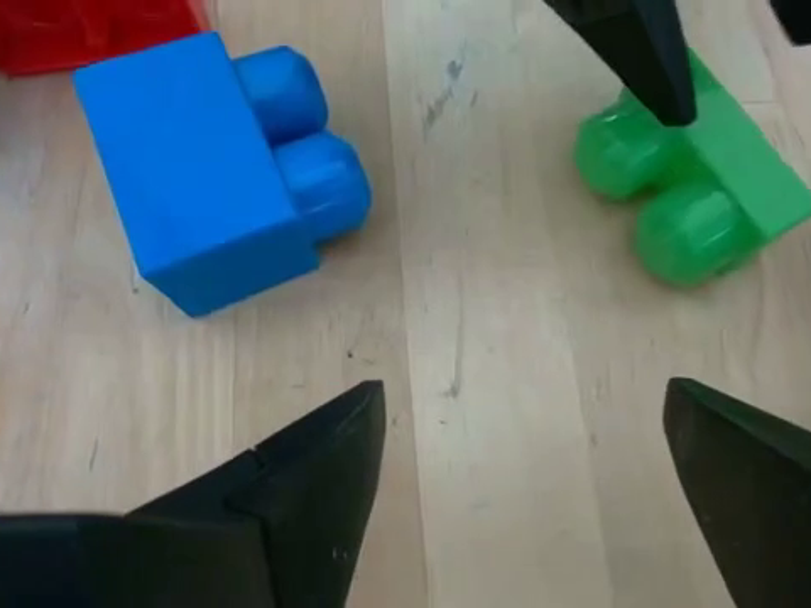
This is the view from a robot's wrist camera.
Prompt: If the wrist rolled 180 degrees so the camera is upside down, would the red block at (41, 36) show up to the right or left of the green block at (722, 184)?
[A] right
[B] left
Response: [A]

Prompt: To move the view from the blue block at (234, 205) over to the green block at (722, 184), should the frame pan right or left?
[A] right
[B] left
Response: [A]

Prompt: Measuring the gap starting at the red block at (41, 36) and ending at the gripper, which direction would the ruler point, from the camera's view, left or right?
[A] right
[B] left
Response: [A]

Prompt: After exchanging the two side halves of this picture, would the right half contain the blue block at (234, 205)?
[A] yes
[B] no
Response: [A]

